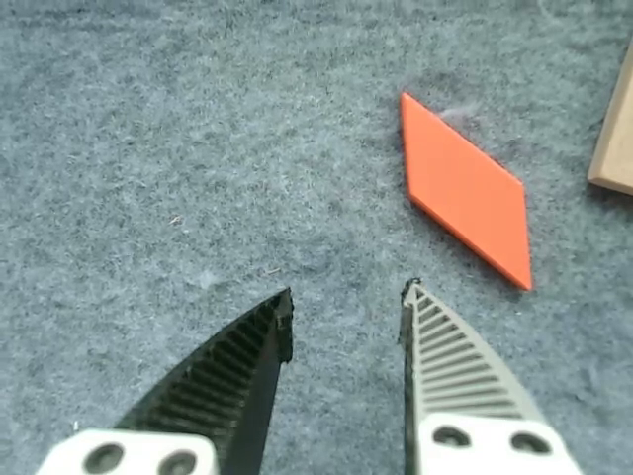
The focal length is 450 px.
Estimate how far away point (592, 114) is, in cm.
14.8
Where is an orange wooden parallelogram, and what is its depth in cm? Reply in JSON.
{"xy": [465, 189], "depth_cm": 14.3}
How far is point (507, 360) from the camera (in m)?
0.148
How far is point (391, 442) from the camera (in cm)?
14.9
